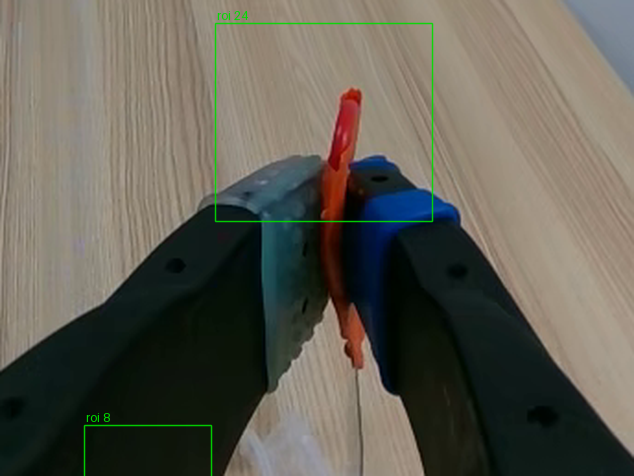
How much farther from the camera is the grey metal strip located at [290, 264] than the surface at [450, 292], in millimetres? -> Just about 30 mm.
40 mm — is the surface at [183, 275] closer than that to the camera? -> Nope.
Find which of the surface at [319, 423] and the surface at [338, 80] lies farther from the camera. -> It would be the surface at [338, 80].
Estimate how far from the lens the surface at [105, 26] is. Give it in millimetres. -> That's 626 mm.
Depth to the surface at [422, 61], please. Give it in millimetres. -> About 641 mm from the camera.
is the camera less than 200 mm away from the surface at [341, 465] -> Nope.
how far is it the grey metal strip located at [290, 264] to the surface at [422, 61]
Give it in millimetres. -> Approximately 560 mm.
